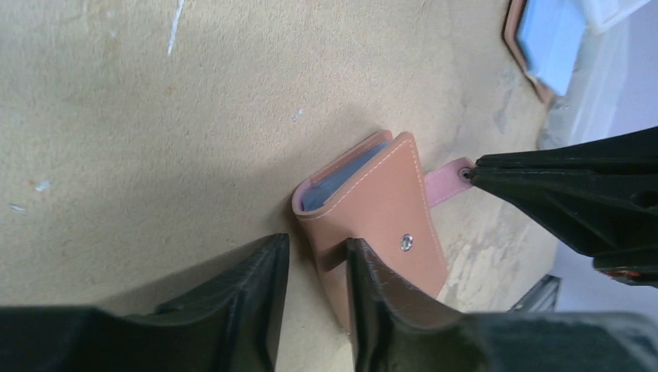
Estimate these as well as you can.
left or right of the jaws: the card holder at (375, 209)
right
